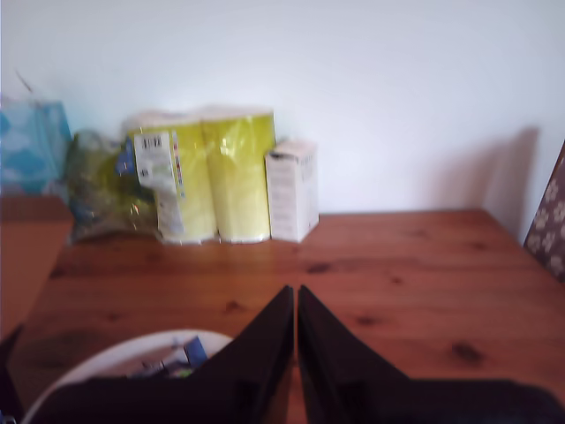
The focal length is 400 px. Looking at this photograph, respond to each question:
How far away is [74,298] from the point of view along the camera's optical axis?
54.7 cm

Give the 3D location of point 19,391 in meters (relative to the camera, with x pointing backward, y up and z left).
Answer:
(-0.388, -0.173, 0.262)

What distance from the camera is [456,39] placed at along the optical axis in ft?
2.109

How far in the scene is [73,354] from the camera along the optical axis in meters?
0.436

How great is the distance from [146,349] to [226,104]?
45.7 centimetres

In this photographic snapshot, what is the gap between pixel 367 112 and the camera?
700 millimetres

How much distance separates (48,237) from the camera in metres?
0.374

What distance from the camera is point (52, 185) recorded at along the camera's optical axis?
68.0cm

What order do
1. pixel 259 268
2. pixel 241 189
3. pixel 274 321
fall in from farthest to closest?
pixel 241 189 → pixel 259 268 → pixel 274 321

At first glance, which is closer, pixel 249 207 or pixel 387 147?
pixel 249 207

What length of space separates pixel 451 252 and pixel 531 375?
25.4 cm

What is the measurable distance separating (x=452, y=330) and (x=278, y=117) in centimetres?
45.3

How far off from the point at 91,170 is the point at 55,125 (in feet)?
0.302

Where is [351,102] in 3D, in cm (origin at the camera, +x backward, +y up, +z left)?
(-69.3, 19.4, -10.9)

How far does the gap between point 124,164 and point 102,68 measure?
19.5 cm

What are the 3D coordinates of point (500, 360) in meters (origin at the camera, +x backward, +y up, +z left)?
(-0.385, -0.141, -0.203)

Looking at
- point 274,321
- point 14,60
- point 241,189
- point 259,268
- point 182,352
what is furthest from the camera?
point 14,60

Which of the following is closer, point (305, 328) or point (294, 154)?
point (305, 328)

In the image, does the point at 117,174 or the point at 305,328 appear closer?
the point at 305,328

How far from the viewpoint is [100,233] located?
72.5cm

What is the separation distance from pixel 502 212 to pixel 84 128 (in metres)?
0.799

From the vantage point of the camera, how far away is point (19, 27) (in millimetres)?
680

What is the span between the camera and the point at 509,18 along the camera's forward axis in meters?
0.624
